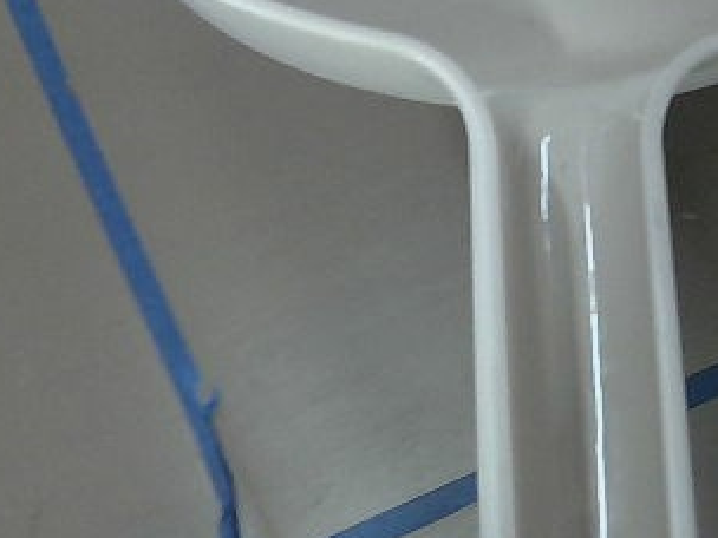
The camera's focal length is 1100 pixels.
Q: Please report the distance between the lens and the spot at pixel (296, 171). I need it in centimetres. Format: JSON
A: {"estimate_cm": 38.3}
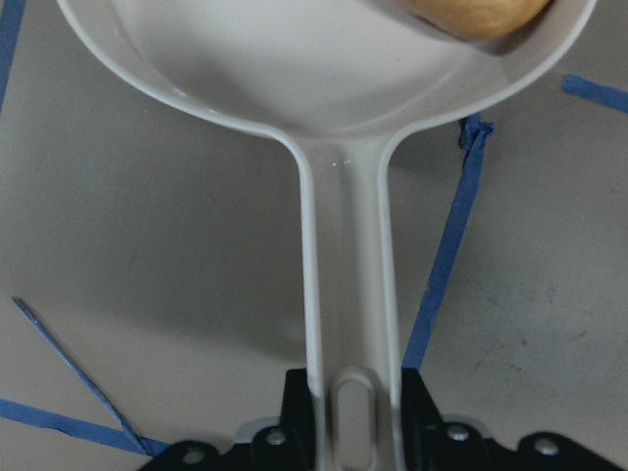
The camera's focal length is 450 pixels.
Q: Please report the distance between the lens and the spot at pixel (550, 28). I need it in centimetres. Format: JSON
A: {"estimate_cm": 19.0}
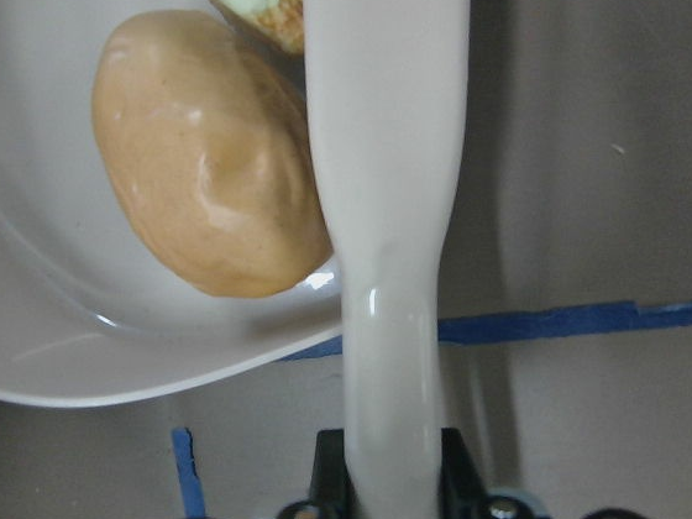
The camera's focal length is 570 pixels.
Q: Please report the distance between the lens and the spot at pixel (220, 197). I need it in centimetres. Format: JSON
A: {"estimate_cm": 15.7}
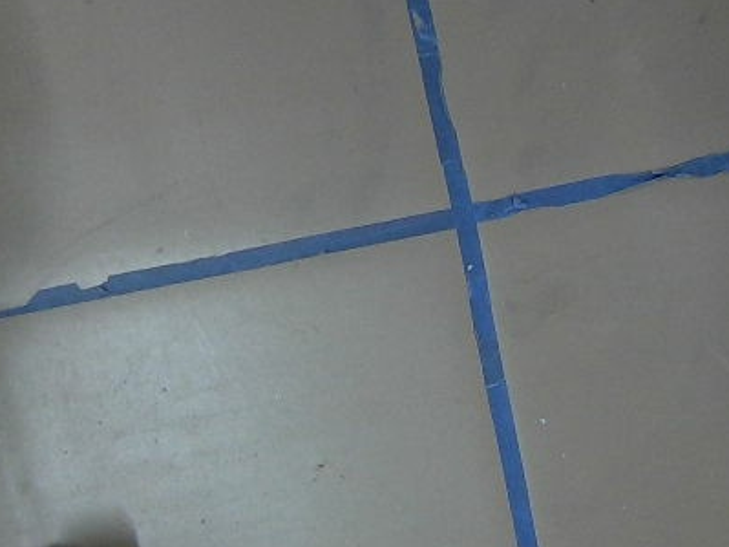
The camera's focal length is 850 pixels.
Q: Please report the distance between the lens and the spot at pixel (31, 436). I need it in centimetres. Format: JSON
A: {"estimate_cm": 42.7}
